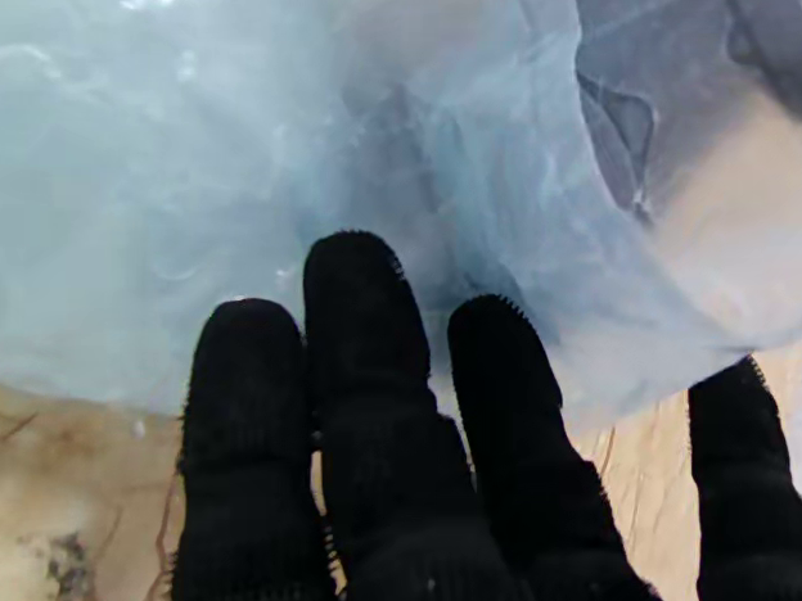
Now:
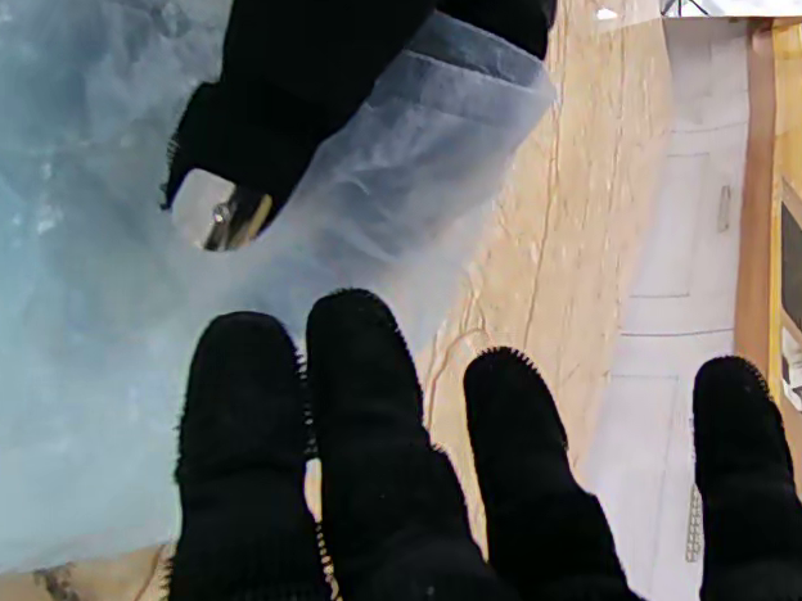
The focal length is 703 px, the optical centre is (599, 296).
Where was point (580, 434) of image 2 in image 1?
hidden
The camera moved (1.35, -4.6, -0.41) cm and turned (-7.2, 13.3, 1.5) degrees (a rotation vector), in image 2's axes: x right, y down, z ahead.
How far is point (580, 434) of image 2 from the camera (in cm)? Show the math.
Match in image 1: hidden, so can't triangulate
Estimated depth ≈ 56.5 cm
